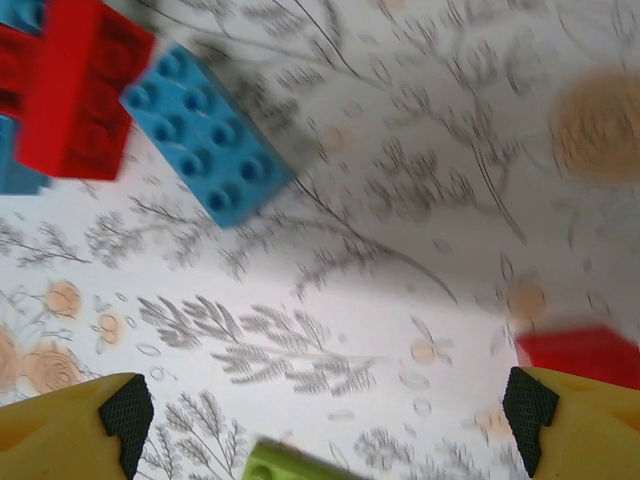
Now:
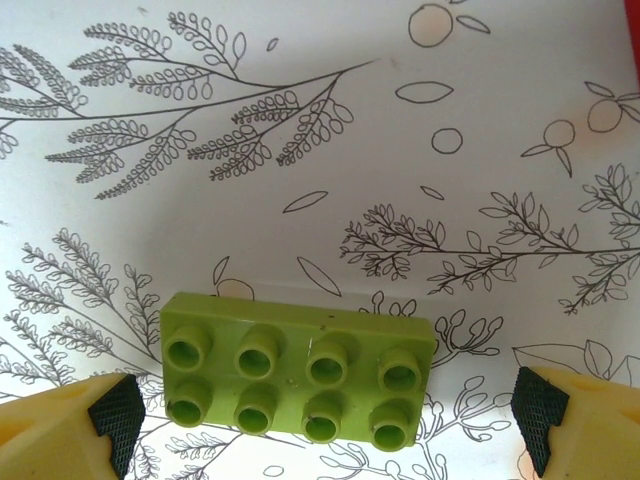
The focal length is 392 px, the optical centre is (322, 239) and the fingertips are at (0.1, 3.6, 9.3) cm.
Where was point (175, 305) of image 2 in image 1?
[255, 455]
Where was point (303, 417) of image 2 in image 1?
out of view
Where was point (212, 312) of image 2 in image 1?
[275, 464]
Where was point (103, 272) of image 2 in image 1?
[220, 419]
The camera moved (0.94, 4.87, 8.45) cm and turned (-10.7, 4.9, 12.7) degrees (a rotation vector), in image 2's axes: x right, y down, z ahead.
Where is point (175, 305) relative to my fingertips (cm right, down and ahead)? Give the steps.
Same point in image 1: (255, 455)
Lens distortion: small
Corrected for the turn = (255, 455) rotated by (10.7, -4.9, -12.7) degrees = (265, 382)
Parallax in x = 265 - 175 = 90 px
Pixels from centre = 265 - 322 = -57 px
Depth = (focal length * move right - pixels from centre * move ahead) / parallax = (392 * 0.94 - (-57) * 8.45) / 90 = (368.48 - (-481.65)) / 90 = 850.13 / 90 = 9.4 cm
Right of the camera = (x - centre x) * depth / focal length = (175 - 322) * 9.4 / 392 = -3.5 cm
Down from the camera = (y - centre y) * depth / focal length = (305 - 239) * 9.4 / 392 = 1.6 cm
From the fingertips = (right, down, depth) - fingertips = (-3.5, 1.6, 9.4) - (0.1, 3.6, 9.3) = (-3.6, -2.0, 0.1) cm
Between the fingers? maybe
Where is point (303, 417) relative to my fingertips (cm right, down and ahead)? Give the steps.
Same point in image 1: out of view, so can't triangulate
Estimated depth ~ 9.3 cm
Right of the camera = (x - centre x) * depth / focal length = (303 - 322) * 9.3 / 392 = -0.5 cm
Down from the camera = (y - centre y) * depth / focal length = (417 - 239) * 9.3 / 392 = 4.2 cm
From the fingertips = (right, down, depth) - fingertips = (-0.5, 4.2, 9.3) - (0.1, 3.6, 9.3) = (-0.6, 0.6, 0.0) cm
Between the fingers? yes
